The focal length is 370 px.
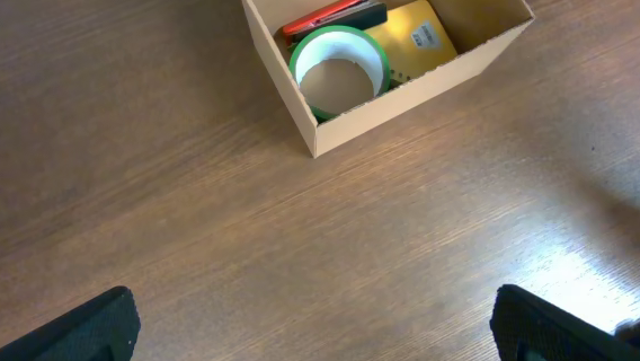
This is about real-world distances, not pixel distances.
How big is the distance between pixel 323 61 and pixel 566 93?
25.3cm

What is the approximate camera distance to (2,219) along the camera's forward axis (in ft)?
1.141

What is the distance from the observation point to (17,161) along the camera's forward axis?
35.6 cm

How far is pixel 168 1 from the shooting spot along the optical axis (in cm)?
38.3

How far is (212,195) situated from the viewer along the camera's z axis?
35.4 centimetres

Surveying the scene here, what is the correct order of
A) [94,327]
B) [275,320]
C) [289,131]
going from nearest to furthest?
[94,327] < [275,320] < [289,131]

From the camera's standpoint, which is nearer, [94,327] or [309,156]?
[94,327]

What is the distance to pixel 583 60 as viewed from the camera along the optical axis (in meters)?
0.379

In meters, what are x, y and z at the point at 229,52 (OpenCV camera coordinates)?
(-0.094, -0.132, 0.375)

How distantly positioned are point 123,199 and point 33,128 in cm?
12.0

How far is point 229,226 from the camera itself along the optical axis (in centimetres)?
35.0

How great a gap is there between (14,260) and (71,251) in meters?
0.054

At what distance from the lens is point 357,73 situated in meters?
0.369

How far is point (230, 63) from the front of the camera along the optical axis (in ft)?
1.226

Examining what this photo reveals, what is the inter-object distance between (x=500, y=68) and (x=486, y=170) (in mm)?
111

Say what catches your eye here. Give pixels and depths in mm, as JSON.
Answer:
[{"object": "container", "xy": [409, 89], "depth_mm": 282}, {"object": "tape roll", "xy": [339, 71], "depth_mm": 369}]

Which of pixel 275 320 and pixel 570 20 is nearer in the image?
pixel 275 320

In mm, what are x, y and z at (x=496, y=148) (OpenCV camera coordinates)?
(177, -32, 365)
